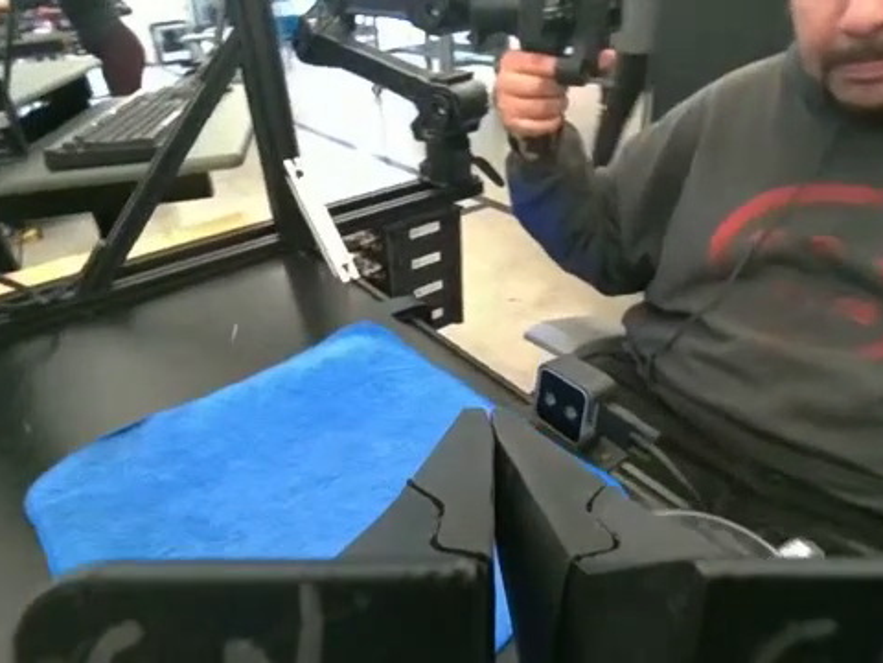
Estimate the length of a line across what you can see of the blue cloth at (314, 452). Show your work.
Actual span ≈ 27.5 cm
Endpoints: (52, 572), (464, 385)
Apparent span = sqrt((464 - 52)^2 + (572 - 385)^2) = 452 px
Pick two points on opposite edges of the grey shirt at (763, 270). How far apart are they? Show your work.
Actual span ≈ 46.0 cm
Endpoints: (763, 61), (763, 463)
Apparent span = 463 - 61 = 402 px
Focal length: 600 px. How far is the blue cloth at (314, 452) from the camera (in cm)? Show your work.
Distance from the camera = focal length * actual span / apparent span = 600 * 27.5 / 452 = 36.5 cm
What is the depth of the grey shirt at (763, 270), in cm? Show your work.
Distance from the camera = focal length * actual span / apparent span = 600 * 46.0 / 402 = 68.7 cm
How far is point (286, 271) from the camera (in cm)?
62.7
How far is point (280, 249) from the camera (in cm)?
66.6
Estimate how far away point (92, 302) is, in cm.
57.7
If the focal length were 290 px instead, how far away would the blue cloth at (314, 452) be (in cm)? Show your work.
Distance from the camera = focal length * actual span / apparent span = 290 * 27.5 / 452 = 17.6 cm
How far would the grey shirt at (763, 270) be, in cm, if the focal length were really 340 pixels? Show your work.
Distance from the camera = focal length * actual span / apparent span = 340 * 46.0 / 402 = 38.9 cm
